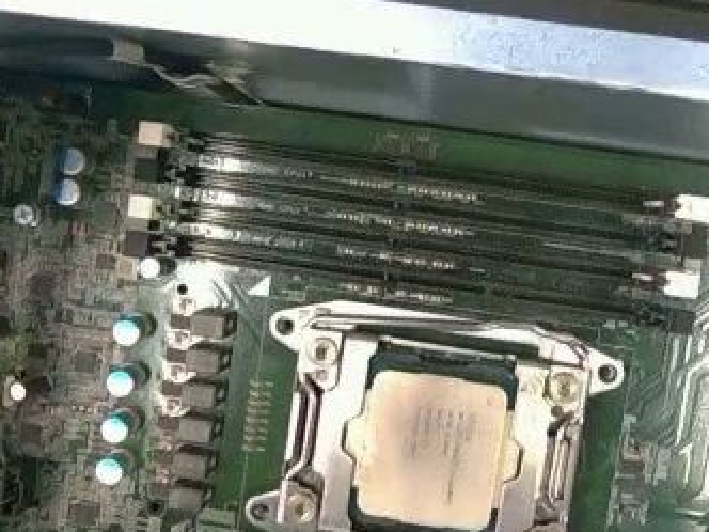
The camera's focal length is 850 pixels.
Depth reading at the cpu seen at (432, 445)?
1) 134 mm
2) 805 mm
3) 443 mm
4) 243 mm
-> 4) 243 mm
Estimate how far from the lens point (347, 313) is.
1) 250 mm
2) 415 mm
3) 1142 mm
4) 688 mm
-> 1) 250 mm
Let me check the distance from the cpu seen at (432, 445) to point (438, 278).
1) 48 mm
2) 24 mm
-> 1) 48 mm
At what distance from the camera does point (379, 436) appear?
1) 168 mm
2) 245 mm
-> 2) 245 mm
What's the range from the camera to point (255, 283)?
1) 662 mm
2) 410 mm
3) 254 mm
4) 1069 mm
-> 3) 254 mm
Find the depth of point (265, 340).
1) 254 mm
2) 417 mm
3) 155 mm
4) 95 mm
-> 1) 254 mm
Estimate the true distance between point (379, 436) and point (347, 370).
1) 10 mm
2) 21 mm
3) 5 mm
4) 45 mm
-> 2) 21 mm
